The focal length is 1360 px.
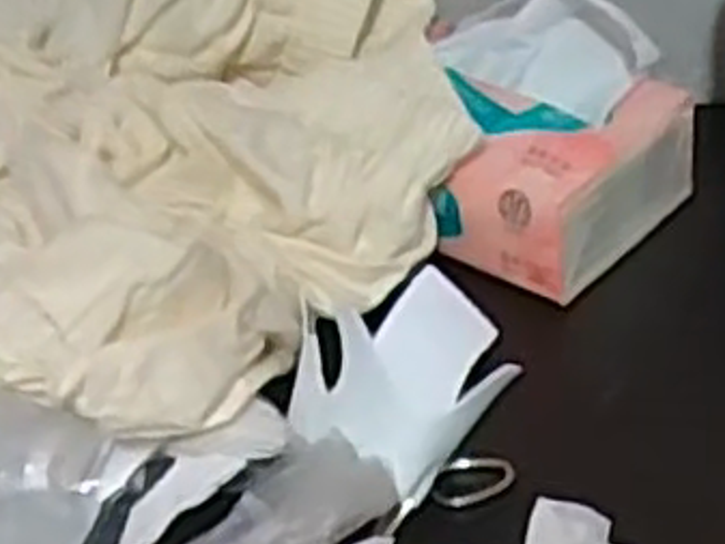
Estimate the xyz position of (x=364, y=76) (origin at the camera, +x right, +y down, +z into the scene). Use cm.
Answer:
(0.1, -8.1, 56.1)

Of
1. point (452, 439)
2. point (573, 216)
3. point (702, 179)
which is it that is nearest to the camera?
point (452, 439)

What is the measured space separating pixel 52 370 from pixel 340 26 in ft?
0.820

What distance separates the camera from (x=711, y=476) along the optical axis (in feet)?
1.975

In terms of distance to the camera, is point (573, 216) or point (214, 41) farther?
point (214, 41)

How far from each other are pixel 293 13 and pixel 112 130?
0.379 ft

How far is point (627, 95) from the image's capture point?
1.793ft

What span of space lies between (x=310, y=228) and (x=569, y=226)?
0.097 m

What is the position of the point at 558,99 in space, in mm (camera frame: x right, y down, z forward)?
(79, -70, 549)

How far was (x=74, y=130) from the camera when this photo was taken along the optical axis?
531 millimetres

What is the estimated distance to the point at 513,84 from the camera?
555 millimetres

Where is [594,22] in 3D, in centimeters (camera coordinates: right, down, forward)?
(9.5, -10.2, 55.4)

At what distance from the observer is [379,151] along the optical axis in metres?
0.506

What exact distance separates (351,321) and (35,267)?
0.337ft

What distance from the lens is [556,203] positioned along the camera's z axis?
19.87 inches

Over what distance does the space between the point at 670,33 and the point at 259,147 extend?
21.5cm

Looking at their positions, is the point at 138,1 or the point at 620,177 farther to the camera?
the point at 138,1

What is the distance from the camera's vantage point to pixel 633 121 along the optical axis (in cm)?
53.3

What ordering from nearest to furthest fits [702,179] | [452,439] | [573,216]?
[452,439] → [573,216] → [702,179]

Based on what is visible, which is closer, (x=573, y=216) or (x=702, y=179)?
(x=573, y=216)

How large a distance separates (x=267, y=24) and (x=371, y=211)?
13.3cm

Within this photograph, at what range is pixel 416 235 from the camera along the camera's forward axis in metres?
0.515

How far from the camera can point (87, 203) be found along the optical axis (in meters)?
0.489
